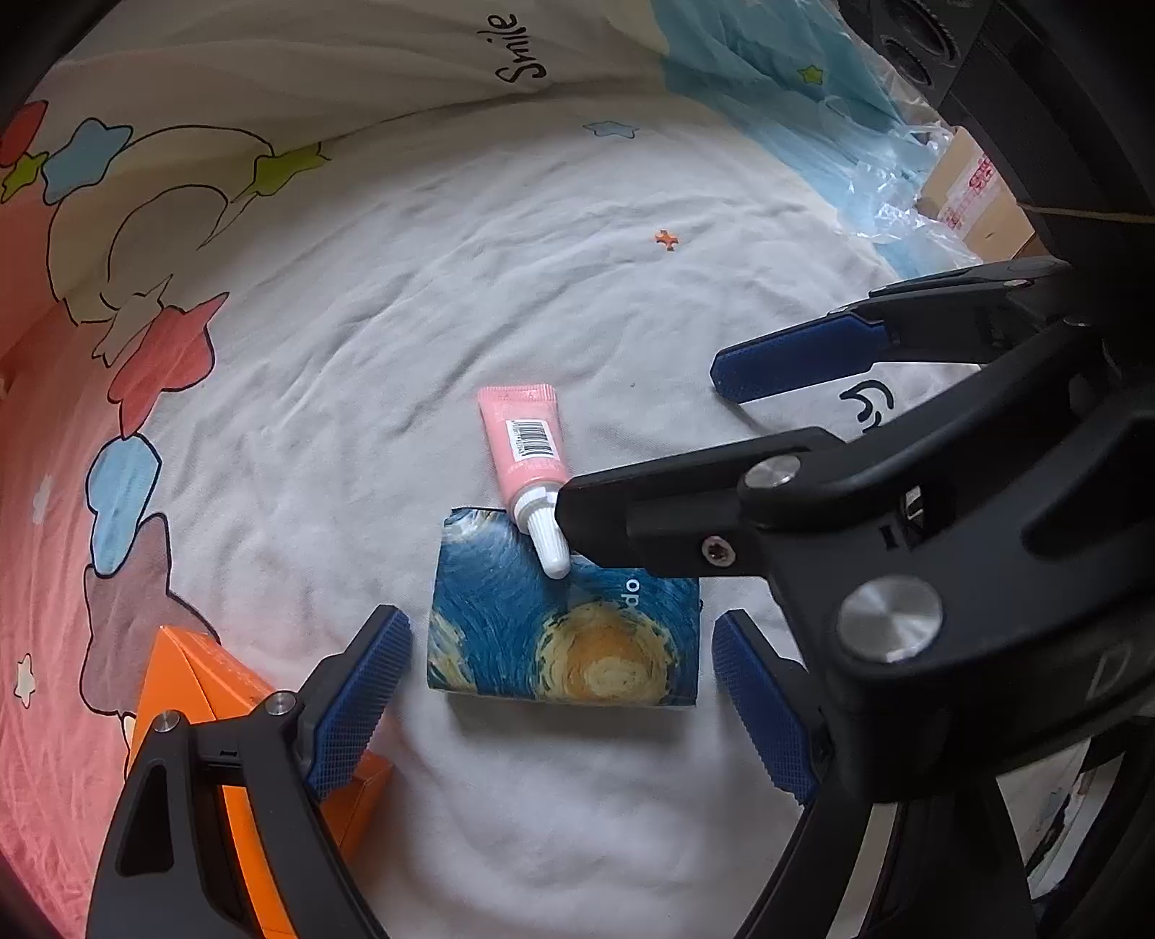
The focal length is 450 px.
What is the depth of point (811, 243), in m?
0.18
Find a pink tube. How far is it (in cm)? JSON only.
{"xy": [519, 415], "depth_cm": 12.6}
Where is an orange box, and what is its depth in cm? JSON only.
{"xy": [202, 686], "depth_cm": 8.1}
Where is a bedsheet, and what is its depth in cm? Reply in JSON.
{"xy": [279, 230], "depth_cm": 16.6}
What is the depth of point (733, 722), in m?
0.11
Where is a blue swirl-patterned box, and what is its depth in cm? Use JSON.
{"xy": [591, 637], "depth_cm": 9.3}
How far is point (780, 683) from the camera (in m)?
0.07
